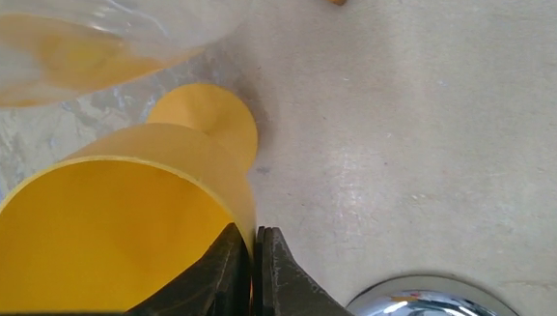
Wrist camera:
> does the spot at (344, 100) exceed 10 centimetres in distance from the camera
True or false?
true
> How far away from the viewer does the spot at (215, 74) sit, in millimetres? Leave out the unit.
304
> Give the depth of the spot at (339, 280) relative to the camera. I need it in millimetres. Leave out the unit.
303
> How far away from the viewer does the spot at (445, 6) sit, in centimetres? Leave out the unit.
23.3
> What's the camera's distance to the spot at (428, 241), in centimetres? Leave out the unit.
26.9
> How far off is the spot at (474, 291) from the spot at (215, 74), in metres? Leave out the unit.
0.228
